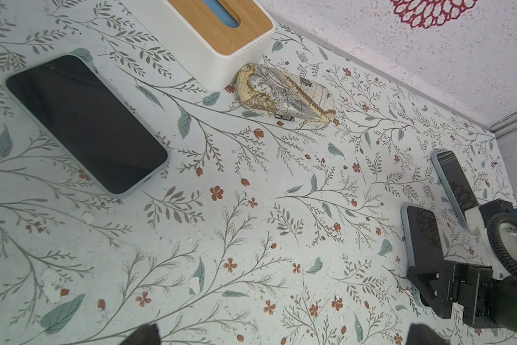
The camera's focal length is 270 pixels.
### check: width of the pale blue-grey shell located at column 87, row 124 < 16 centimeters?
yes

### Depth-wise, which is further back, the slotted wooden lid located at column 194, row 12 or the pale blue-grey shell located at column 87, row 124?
the slotted wooden lid

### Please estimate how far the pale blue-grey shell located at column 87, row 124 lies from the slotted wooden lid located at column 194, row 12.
6.6 inches

